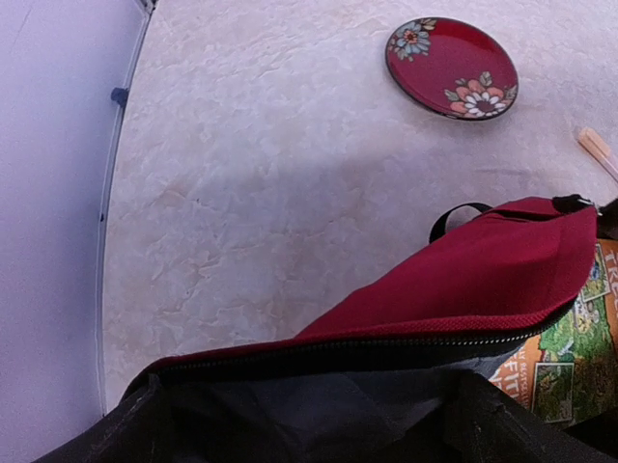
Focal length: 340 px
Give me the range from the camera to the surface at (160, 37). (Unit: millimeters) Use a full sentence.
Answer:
Seen from the camera, the surface at (160, 37) lies at a depth of 418 millimeters.
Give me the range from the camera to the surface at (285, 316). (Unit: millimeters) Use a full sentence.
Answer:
Seen from the camera, the surface at (285, 316) lies at a depth of 303 millimeters.
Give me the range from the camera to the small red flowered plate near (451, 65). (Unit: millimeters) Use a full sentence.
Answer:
Seen from the camera, the small red flowered plate near (451, 65) lies at a depth of 342 millimeters.
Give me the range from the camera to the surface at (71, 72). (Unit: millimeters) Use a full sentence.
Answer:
Seen from the camera, the surface at (71, 72) lies at a depth of 335 millimeters.
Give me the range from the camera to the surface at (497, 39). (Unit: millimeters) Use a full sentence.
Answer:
Seen from the camera, the surface at (497, 39) lies at a depth of 355 millimeters.
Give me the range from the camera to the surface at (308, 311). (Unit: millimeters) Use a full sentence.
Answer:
Seen from the camera, the surface at (308, 311) lies at a depth of 302 millimeters.
